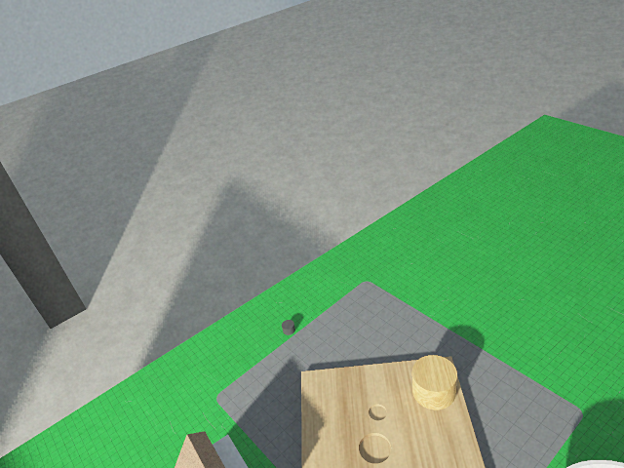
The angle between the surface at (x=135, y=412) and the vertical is 90°.
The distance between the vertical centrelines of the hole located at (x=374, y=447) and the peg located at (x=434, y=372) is 10.8 centimetres.
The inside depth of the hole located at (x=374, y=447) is 0.6 centimetres.
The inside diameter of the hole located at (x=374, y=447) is 3.8 centimetres.
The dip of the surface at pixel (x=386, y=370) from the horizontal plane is 0°.
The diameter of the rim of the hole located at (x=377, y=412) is 2.3 centimetres.
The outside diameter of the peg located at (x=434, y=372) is 5.4 centimetres.
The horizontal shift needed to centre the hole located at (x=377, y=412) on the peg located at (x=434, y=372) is 7.8 centimetres.
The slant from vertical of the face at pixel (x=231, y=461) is 90°.
